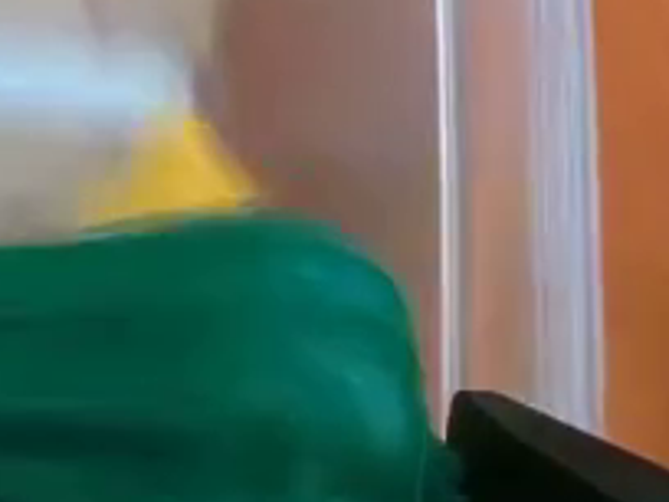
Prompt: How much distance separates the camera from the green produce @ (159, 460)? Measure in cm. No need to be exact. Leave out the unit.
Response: 9

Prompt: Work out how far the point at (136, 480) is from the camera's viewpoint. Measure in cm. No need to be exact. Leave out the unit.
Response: 9

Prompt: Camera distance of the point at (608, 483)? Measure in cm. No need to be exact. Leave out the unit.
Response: 9

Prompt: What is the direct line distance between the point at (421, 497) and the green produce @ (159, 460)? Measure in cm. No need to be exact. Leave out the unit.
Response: 2

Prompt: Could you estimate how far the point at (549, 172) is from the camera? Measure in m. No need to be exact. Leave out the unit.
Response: 0.14

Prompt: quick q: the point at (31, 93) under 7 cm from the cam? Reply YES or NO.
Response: NO

